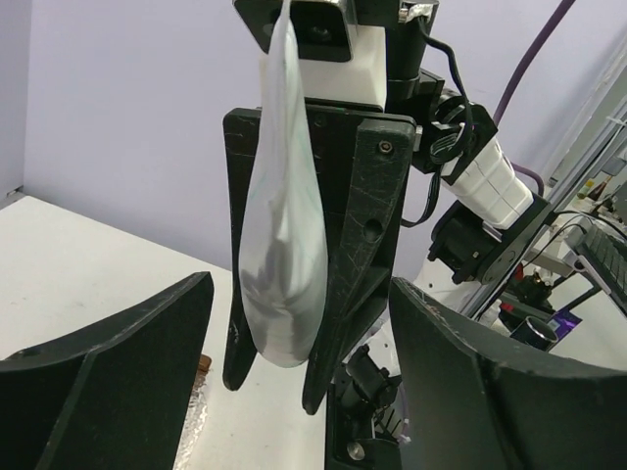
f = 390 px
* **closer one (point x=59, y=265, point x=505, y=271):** Point x=505, y=271.
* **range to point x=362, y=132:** 15.2 cm.
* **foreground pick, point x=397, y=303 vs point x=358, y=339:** Point x=397, y=303.
